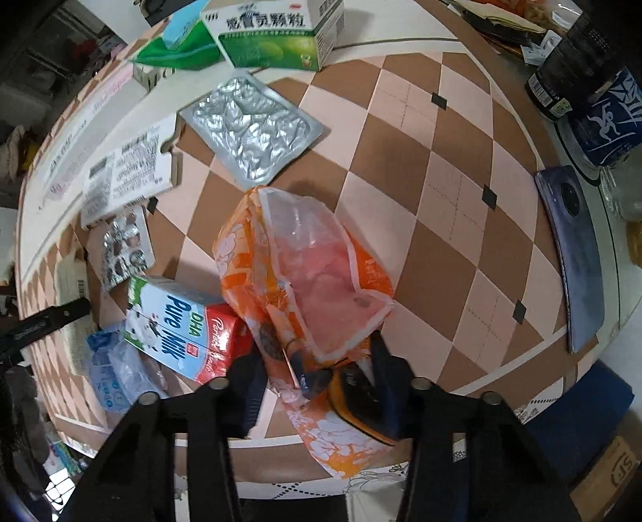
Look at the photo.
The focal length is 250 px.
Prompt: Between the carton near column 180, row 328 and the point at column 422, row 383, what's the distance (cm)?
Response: Just about 12.8cm.

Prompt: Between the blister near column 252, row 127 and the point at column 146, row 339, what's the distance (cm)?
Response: Just about 16.3cm.

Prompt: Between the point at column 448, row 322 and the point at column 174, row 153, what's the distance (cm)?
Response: Just about 24.2cm.

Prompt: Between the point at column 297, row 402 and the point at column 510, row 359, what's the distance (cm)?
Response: Just about 15.7cm.

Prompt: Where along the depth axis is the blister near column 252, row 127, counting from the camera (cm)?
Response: I'd estimate 15.2cm.

